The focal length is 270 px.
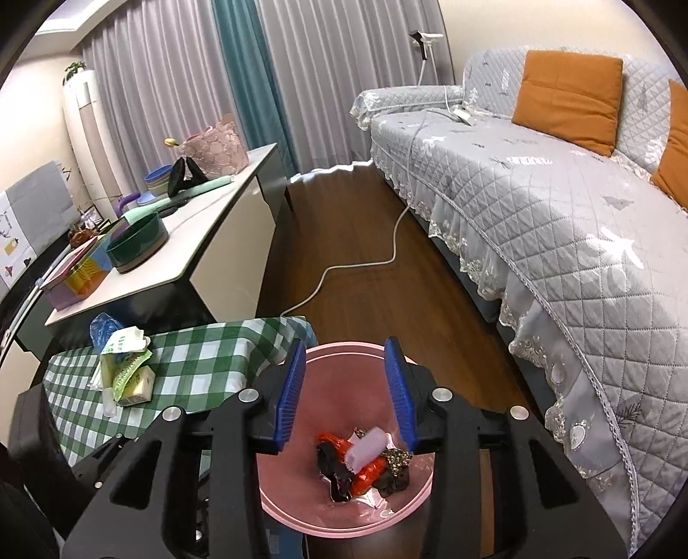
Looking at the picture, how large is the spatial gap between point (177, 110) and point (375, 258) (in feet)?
6.810

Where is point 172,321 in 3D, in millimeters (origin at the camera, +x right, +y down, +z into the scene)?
(-287, 66, 372)

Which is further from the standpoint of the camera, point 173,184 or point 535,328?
point 173,184

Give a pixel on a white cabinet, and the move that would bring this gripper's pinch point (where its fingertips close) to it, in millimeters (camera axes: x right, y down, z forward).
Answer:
[206,241], offset (-243, -110, 289)

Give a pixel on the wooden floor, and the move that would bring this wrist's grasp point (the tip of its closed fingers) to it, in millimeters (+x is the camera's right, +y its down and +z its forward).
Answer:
(366,241), offset (89, -205, 930)

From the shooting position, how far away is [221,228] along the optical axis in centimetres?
48.4

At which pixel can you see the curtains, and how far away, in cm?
[301, 64], 147.7 cm

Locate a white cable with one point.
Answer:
(394, 246)

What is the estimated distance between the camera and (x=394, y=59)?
1.485m

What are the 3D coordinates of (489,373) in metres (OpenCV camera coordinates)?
(0.343, 0.212, 0.528)

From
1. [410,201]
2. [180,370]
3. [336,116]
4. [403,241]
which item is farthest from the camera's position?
[336,116]

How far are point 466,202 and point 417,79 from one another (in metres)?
1.765

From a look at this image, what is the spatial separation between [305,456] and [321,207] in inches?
49.65

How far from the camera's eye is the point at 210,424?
0.214 feet

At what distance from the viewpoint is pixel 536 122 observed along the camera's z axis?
2.131 feet

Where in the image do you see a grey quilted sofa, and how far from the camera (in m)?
(558,206), 0.269 m

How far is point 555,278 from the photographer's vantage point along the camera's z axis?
0.287 meters

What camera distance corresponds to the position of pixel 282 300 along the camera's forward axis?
87.6cm

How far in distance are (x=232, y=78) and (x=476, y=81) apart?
5.592 feet

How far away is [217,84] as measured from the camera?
1.463 metres

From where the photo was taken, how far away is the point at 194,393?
28.5 centimetres

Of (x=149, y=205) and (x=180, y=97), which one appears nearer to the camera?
(x=149, y=205)
